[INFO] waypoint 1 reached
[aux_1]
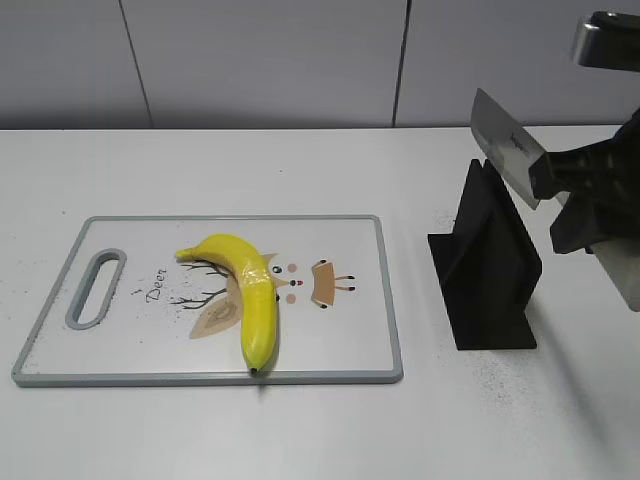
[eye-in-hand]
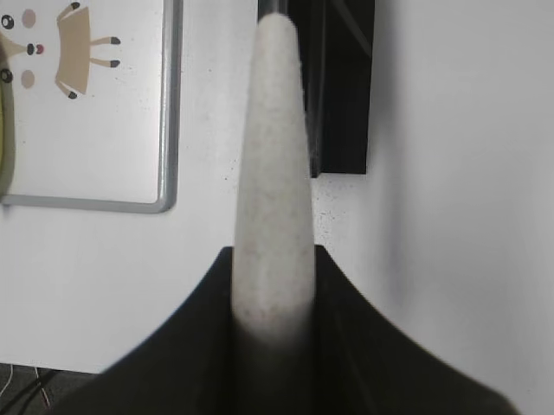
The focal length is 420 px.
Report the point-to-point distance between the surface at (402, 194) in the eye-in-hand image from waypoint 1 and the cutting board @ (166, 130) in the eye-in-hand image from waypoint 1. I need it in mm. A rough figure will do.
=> 169 mm
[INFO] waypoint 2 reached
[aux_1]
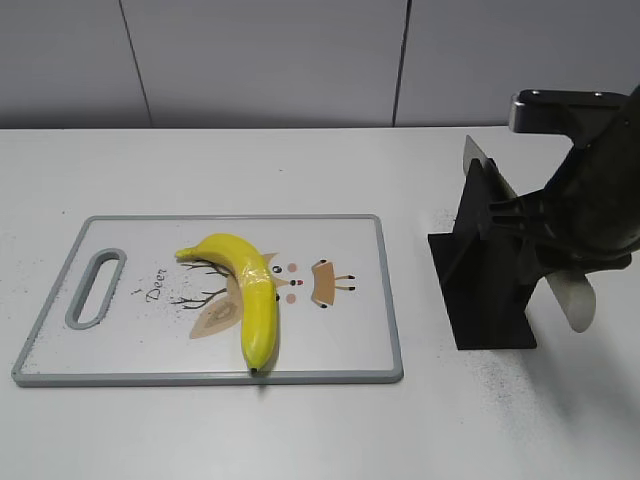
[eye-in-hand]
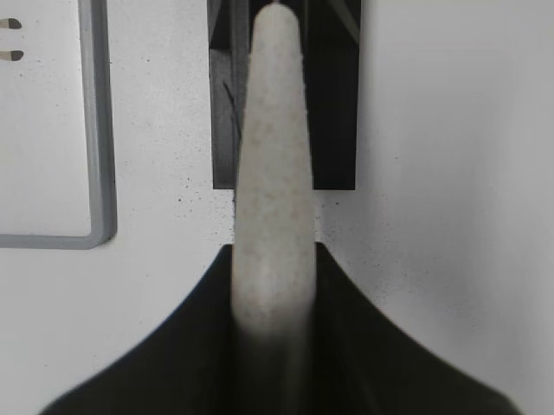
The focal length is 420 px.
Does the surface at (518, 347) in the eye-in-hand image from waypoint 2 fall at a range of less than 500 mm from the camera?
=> Yes
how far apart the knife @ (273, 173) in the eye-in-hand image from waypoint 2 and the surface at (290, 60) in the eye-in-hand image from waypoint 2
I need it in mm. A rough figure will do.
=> 28 mm
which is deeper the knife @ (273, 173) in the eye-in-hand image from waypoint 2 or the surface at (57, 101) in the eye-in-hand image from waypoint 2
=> The surface at (57, 101) in the eye-in-hand image from waypoint 2
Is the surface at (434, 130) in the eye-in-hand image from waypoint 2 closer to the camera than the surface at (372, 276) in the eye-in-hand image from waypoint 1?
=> Yes
